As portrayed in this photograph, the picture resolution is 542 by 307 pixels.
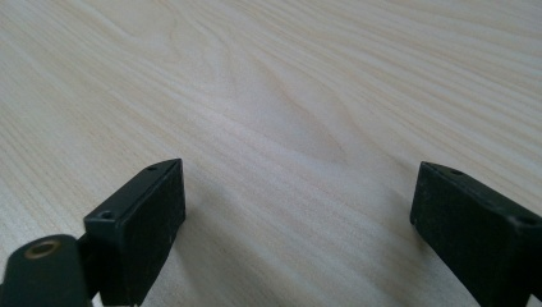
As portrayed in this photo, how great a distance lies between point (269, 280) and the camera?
0.091 metres

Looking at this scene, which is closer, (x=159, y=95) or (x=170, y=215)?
(x=170, y=215)

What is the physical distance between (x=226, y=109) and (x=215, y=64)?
1.14 inches

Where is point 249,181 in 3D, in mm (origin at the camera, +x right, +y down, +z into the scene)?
(-8, 11, 108)

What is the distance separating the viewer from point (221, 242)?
0.319ft

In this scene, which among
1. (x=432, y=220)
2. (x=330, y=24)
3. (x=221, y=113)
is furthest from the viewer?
(x=330, y=24)

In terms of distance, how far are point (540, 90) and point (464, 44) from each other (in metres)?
0.041

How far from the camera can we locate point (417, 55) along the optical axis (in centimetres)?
14.3

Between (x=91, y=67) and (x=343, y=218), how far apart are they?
0.138 meters

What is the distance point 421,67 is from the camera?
0.139 metres

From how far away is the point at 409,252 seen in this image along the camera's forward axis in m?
0.096

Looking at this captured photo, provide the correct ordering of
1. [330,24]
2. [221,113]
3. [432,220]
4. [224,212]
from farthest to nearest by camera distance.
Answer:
[330,24]
[221,113]
[224,212]
[432,220]

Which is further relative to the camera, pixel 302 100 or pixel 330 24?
pixel 330 24

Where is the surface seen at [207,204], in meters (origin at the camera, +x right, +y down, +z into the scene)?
(-0.023, 0.019, 0.104)

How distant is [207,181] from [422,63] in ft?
0.396

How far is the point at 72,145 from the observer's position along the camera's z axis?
4.55 inches

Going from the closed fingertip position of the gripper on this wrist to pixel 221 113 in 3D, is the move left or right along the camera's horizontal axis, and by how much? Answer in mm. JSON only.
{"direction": "left", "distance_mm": 31}

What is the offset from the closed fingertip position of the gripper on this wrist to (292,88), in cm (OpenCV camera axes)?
(0.1, -3.7, 1.9)

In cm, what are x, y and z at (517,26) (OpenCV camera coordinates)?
(13.7, -7.1, 15.4)

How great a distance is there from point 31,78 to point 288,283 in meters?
0.151

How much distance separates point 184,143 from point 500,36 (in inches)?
6.88

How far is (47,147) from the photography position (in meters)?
0.115

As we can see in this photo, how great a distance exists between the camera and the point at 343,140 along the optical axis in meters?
0.118

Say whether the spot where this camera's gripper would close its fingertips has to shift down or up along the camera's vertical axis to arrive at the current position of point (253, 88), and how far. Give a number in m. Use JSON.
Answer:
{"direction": "up", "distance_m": 0.037}

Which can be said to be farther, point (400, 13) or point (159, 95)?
point (400, 13)

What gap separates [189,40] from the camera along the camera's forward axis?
0.146 meters

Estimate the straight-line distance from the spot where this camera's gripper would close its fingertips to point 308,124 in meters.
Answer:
0.022
